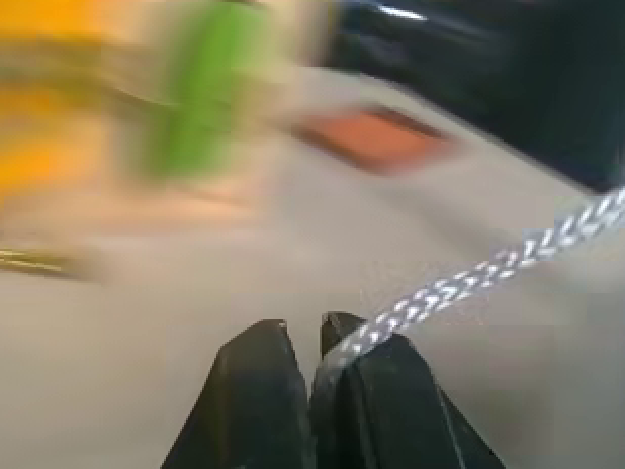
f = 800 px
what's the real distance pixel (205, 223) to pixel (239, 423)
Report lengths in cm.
around 28.1 centimeters
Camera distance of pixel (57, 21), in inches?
around 9.7 inches
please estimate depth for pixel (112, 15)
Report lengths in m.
around 0.266 meters
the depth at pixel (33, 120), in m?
around 0.253 meters
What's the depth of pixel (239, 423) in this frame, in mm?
around 69 millimeters
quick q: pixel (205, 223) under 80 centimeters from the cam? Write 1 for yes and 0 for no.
1
